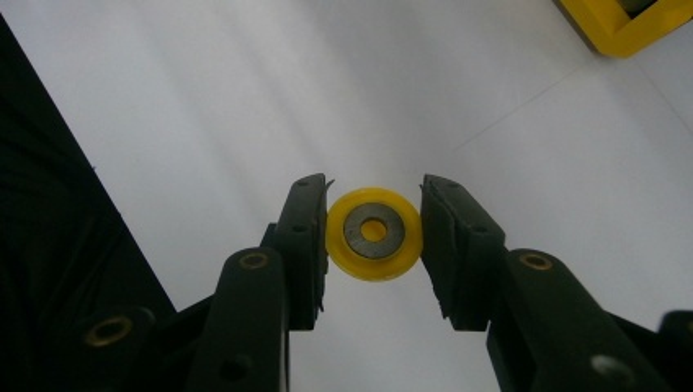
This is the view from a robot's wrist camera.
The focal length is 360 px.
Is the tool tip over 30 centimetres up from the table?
nope
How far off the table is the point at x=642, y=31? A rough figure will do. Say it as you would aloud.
four centimetres
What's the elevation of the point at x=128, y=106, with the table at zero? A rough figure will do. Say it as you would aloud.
zero centimetres
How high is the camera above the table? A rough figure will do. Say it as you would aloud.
twenty-three centimetres
